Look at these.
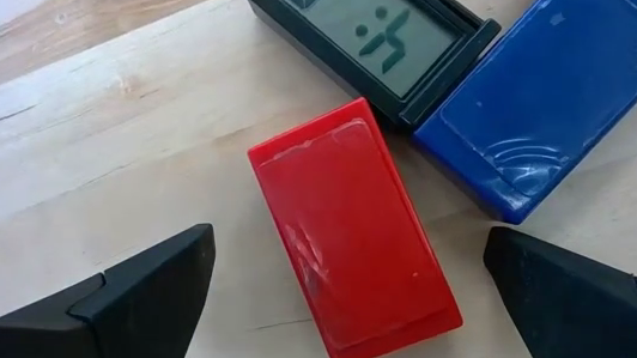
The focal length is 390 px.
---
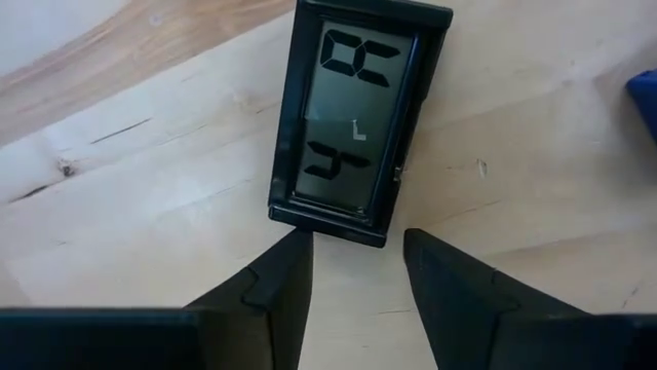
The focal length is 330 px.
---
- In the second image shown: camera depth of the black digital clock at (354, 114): 8 cm
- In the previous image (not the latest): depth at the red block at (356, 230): 9 cm
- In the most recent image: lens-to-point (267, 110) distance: 10 cm
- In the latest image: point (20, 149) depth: 12 cm
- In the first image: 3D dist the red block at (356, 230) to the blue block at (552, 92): 6 cm
